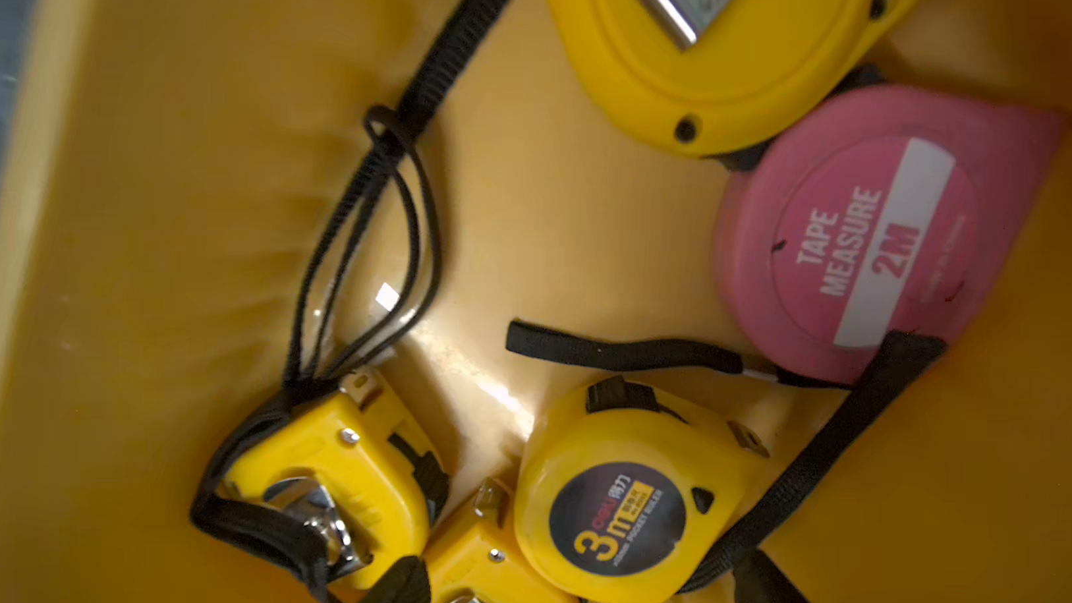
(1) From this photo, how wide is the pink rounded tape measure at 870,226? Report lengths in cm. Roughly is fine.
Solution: My estimate is 6 cm.
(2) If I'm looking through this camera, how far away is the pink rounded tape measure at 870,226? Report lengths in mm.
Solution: Close to 97 mm.
